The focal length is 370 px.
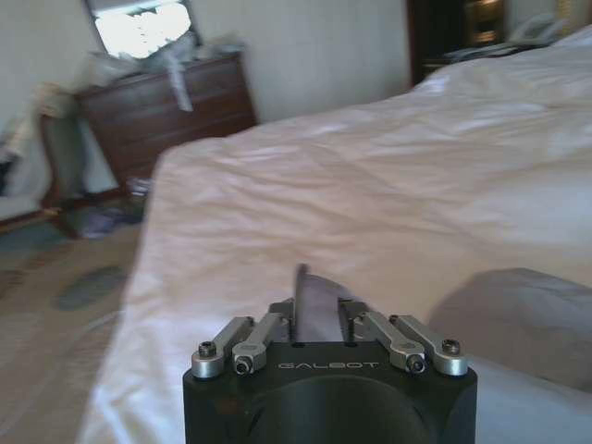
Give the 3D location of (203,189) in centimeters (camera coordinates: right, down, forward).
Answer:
(-23.7, -9.5, 91.9)

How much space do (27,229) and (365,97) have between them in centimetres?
312.5

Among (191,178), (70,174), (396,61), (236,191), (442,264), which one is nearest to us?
(442,264)

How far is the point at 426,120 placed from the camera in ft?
3.470

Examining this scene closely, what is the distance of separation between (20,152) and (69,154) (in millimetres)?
299

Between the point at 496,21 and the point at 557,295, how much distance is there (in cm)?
236.9

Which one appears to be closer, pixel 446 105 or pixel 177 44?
pixel 446 105

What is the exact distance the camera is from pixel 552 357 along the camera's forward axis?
296 mm

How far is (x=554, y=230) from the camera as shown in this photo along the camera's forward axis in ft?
1.585

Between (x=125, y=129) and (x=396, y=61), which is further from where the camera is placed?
(x=396, y=61)

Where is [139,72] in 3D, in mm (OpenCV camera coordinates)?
(-1102, -1076, 2525)

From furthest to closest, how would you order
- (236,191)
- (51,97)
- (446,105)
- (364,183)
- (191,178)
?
(51,97)
(446,105)
(191,178)
(236,191)
(364,183)

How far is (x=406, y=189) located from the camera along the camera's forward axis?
676 mm

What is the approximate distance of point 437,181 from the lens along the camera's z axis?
2.209 ft

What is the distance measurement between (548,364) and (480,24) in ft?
7.879

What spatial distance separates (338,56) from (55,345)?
117.46 inches

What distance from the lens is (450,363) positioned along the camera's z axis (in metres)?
0.132

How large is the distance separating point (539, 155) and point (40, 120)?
2561 millimetres

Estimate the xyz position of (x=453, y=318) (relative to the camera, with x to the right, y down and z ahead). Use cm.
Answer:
(15.7, 9.3, 36.6)

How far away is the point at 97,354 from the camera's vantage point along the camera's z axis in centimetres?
141.9

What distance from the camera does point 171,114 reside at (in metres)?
2.609

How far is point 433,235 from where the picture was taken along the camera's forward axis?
51.4cm

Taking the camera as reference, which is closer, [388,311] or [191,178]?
[388,311]
